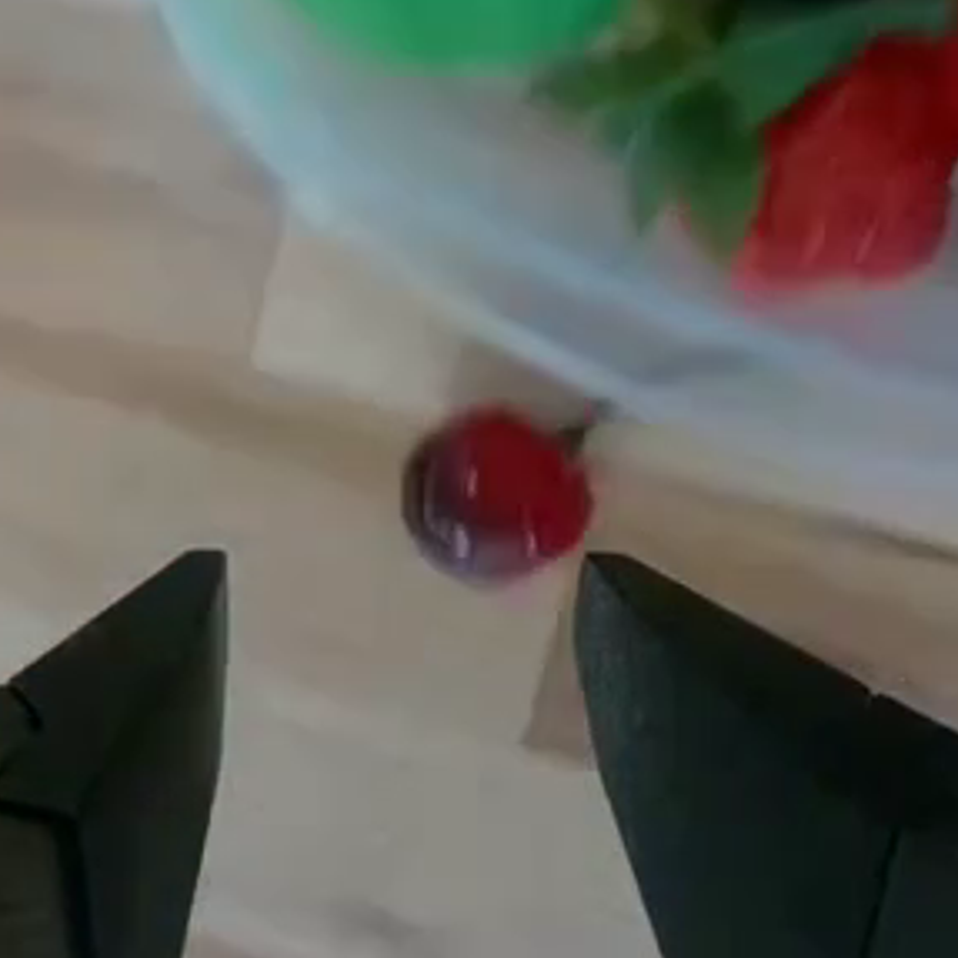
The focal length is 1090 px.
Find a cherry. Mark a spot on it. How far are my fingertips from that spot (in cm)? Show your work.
Where the fingertips would meet: at (425, 610), depth ≈ 11.0 cm
Cherry: at (499, 482), depth ≈ 13.2 cm
Ahead = object depth - fingertip depth = 13.2 - 11.0 = 2.2 cm
Right of the fingertips ≈ 1.1 cm
Down from the fingertips ≈ -1.2 cm
Total distance = √(ahead² + right² + down²) = √(2.2² + 1.1² + (-1.2)²) = 2.7 cm
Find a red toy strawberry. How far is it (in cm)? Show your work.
Position in the image: (862, 148)
Edges: (829, 281), (890, 39)
Apparent size = √((890 - 829)² + (281 - 39)²) = 250 px
Actual size ≈ 2.3 cm
Depth = focal length · actual size / apparent size = 1090 · 2.3 / 250 = 10.0 cm
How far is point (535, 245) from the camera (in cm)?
13.8
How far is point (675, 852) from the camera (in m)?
0.085
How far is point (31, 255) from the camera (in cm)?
14.9
